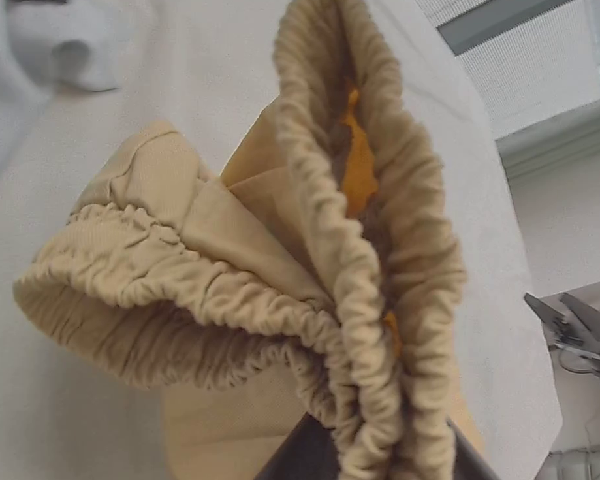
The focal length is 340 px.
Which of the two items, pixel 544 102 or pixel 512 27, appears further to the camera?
pixel 544 102

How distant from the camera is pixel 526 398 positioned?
57.5 centimetres

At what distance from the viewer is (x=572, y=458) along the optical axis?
4.989 feet

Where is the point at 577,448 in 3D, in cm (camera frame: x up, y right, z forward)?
(-150.5, 180.4, 162.1)

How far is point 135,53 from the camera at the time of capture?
0.613 feet

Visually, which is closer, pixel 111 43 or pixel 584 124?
pixel 111 43

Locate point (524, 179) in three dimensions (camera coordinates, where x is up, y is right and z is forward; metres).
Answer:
(0.359, 1.352, 1.739)

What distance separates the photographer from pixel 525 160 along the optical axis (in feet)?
5.229

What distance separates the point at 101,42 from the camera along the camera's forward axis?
0.494 feet

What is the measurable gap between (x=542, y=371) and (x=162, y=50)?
108.9cm

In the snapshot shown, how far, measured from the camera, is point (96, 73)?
0.158m

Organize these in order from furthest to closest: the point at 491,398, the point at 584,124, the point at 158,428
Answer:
the point at 584,124 > the point at 491,398 > the point at 158,428

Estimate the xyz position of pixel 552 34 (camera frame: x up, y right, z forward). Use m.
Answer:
(0.877, 1.038, 1.018)

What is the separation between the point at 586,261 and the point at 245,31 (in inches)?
80.79

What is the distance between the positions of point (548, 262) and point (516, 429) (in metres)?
1.575

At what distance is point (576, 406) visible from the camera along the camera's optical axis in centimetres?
170.4

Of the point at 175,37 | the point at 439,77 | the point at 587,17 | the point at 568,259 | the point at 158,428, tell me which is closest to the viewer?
the point at 158,428

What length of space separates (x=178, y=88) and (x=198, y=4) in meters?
0.090

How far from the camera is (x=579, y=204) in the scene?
1.525 m

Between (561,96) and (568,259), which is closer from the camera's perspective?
(561,96)

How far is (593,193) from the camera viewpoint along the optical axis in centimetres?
147.3

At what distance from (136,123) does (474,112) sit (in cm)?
115.4

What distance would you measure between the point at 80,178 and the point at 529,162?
2062 millimetres
